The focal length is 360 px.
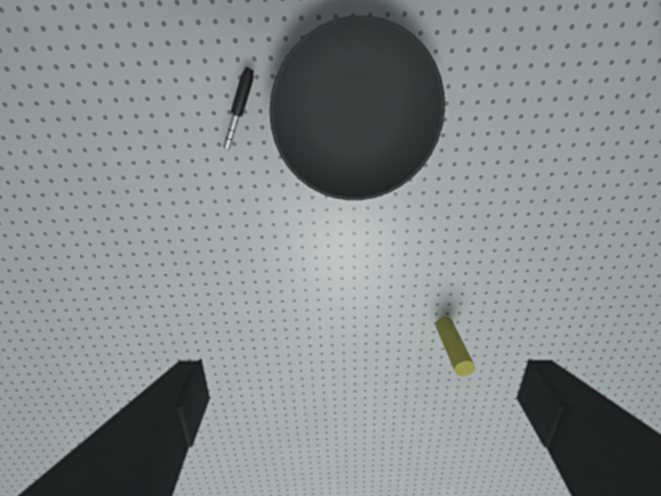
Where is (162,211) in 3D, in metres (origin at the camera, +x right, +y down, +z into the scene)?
(-0.155, -0.034, 0.329)

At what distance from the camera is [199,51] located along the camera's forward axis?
27.0cm

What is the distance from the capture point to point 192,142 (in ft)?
0.988

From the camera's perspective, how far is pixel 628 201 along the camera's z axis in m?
0.336

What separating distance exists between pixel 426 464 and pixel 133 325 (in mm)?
436

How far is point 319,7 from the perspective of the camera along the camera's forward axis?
25.8cm

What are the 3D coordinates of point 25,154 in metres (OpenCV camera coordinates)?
(-0.260, -0.080, 0.302)

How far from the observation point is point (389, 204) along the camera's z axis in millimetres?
331

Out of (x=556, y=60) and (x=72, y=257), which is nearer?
(x=556, y=60)

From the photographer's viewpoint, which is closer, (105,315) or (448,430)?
(105,315)

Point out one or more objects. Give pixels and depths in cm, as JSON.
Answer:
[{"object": "cylinder", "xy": [454, 347], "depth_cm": 35.5}, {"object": "bowl", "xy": [357, 107], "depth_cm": 28.7}, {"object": "plug", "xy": [239, 104], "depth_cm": 27.8}]

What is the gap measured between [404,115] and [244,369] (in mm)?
327

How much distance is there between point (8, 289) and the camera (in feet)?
1.199

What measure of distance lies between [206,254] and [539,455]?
53.4 centimetres

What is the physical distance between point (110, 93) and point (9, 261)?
20.6 cm

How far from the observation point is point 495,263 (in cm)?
36.4

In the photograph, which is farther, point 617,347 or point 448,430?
point 448,430

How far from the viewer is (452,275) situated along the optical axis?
1.213ft
